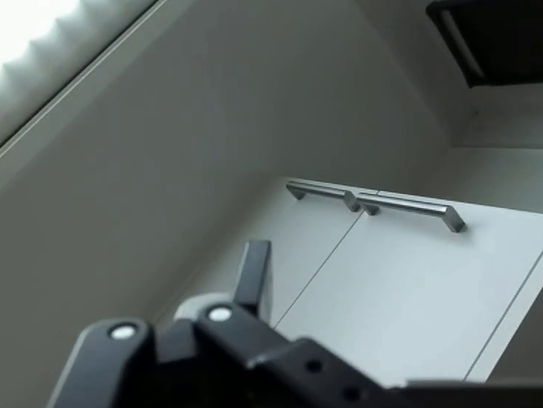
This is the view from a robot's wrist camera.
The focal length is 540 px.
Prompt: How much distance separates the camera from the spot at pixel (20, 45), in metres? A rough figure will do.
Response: 0.93 m

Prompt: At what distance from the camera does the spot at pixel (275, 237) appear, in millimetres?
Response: 878 mm

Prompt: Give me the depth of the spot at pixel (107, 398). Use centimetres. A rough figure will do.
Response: 9 cm

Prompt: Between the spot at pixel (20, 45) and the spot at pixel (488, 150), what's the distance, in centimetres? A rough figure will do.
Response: 95 cm

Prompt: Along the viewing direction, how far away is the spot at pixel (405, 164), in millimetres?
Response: 1237 mm

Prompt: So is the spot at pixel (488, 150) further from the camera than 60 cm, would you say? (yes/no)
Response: yes

